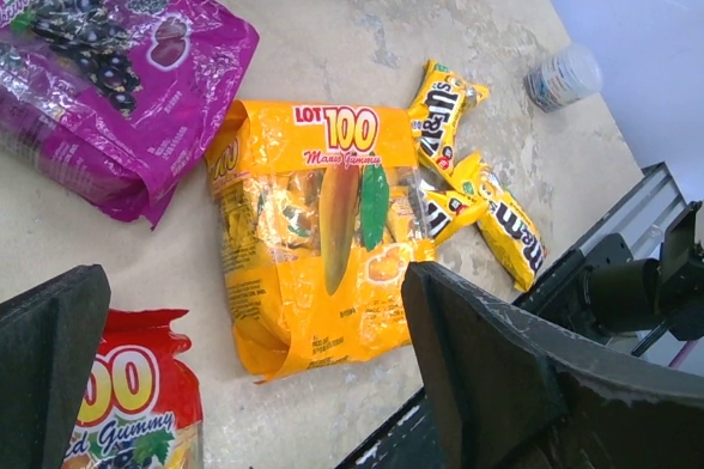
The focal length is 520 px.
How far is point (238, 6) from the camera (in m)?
0.397
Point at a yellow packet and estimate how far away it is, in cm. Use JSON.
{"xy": [309, 163], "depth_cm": 29.9}
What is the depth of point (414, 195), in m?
0.346
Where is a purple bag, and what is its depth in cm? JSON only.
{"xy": [49, 29], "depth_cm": 26.6}
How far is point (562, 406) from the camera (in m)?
0.070
